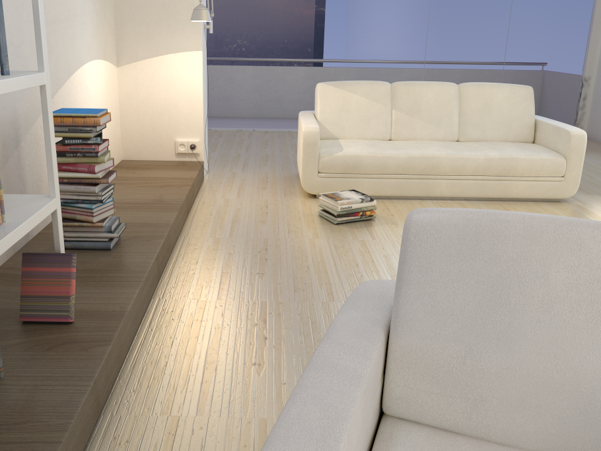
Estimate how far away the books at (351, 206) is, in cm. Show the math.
Opposite edges: (318, 203), (375, 207)
True size ≈ 39.7 cm
Size in the image = √((375 - 318)² + (207 - 203)²) = 57 px
Focal length ≈ 590 px
Distance = focal length · true size / size in the image = 590 · 39.7 / 57 = 410.9 cm
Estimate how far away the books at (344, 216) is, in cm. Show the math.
Opposite edges: (319, 214), (375, 215)
True size ≈ 39.3 cm
Size in the image = √((375 - 319)² + (215 - 214)²) = 56 px
Distance = focal length · true size / size in the image = 590 · 39.3 / 56 = 414.1 cm
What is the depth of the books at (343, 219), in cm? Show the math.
Opposite edges: (318, 214), (374, 219)
True size ≈ 39.5 cm
Size in the image = √((374 - 318)² + (219 - 214)²) = 56 px
Distance = focal length · true size / size in the image = 590 · 39.5 / 56 = 416.2 cm
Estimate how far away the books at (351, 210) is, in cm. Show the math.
Opposite edges: (318, 206), (376, 208)
True size ≈ 40.3 cm
Size in the image = √((376 - 318)² + (208 - 206)²) = 58 px
Distance = focal length · true size / size in the image = 590 · 40.3 / 58 = 409.9 cm
